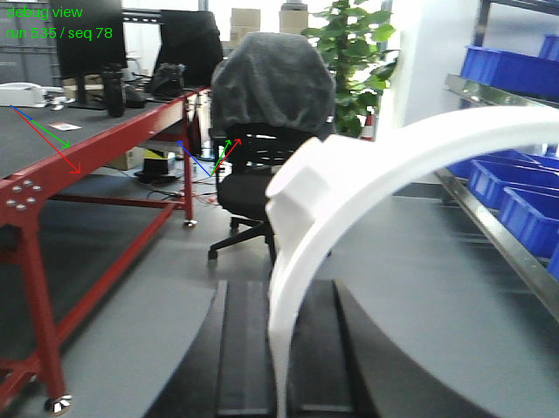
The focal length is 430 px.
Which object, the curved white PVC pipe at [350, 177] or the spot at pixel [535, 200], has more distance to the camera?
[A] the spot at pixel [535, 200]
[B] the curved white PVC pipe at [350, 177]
[A] the spot at pixel [535, 200]

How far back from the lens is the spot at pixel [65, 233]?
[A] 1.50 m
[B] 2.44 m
[B] 2.44 m

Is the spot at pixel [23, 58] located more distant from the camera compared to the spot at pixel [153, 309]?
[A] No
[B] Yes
[B] Yes

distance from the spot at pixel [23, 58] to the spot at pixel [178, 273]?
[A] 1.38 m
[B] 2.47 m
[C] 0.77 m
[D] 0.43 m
[A] 1.38 m

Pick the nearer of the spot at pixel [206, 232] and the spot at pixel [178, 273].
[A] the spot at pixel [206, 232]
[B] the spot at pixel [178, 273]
[B] the spot at pixel [178, 273]

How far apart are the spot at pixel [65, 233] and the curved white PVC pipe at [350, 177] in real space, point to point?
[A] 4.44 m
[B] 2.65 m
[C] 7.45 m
[B] 2.65 m

